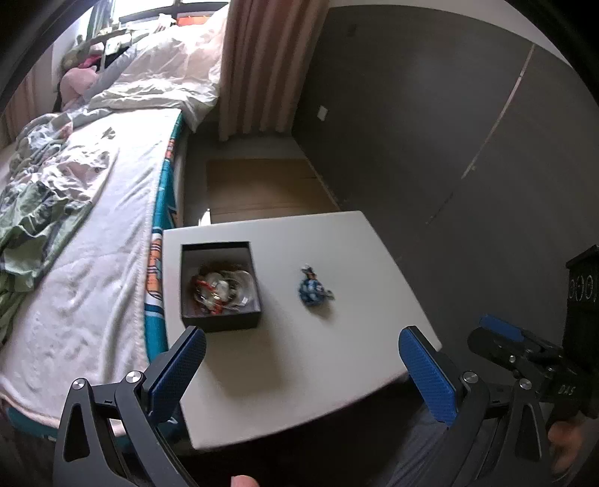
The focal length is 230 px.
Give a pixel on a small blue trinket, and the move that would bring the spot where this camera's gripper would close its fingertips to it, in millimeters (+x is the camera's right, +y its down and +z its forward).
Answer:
(312,288), offset (19, 9, 228)

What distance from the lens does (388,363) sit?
12.92 inches

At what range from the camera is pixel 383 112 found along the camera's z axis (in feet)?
2.69

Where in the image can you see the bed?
(93,281)

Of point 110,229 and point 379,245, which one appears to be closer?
point 110,229

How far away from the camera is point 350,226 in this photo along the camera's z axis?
0.50 metres

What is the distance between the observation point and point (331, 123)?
1.19m

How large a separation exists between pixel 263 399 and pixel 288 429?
5.3cm

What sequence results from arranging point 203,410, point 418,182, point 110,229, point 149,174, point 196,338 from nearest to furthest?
point 196,338 < point 203,410 < point 110,229 < point 149,174 < point 418,182

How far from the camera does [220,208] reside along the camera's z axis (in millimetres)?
1057

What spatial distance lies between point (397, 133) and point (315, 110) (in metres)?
0.79

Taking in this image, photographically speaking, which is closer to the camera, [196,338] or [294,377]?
[196,338]

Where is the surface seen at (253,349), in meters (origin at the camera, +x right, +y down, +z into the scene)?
(-0.065, 0.123, 0.298)

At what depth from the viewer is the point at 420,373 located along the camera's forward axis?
82mm

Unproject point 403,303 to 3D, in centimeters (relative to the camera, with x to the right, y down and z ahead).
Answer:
(19.7, 8.2, 40.6)

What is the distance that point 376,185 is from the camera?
96.5cm

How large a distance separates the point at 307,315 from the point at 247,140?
5.157 ft

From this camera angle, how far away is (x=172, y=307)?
299 mm

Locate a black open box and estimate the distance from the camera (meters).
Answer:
(220, 284), 0.301 meters

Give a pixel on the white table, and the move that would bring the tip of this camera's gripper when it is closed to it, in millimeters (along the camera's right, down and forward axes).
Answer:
(337, 374), offset (53, 130, 171)

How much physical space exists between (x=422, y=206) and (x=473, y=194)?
222 mm
